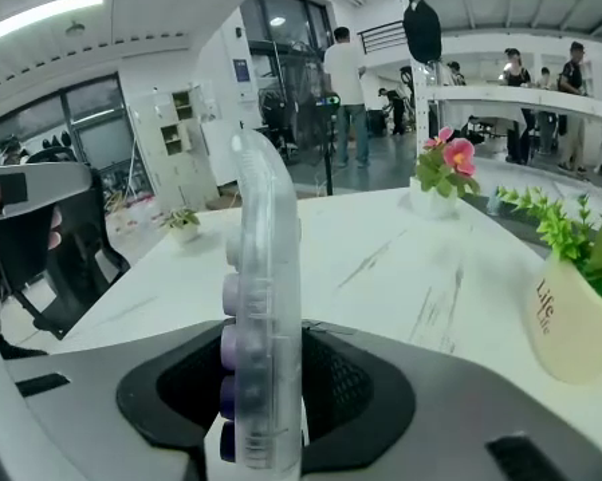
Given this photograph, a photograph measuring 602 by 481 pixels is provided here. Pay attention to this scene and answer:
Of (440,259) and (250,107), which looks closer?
(440,259)

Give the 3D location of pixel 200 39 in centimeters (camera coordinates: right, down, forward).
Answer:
(-143.0, -307.9, 198.7)

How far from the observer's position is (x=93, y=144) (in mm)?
1871

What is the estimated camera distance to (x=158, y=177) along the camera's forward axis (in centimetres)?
227.5

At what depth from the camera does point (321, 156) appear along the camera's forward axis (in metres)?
1.272

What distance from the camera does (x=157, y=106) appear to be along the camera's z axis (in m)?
1.923

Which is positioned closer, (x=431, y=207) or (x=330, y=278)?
(x=330, y=278)

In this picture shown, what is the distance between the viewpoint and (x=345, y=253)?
0.298 meters

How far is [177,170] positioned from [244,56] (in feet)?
8.682

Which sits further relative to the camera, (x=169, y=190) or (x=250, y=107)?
(x=250, y=107)

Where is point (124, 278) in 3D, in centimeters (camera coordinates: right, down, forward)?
(-32.7, 7.9, 29.4)

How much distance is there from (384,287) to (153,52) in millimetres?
3993

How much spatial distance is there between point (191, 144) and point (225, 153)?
0.567 meters

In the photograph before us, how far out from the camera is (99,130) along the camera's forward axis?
1.873 metres

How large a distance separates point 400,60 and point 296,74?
620.0 centimetres

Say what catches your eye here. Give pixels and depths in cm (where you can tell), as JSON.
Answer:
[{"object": "white marble table", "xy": [414, 265], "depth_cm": 25.4}, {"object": "calculator", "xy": [264, 279]}]

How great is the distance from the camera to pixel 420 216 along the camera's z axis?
0.351 m

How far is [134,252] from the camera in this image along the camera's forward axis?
6.186ft
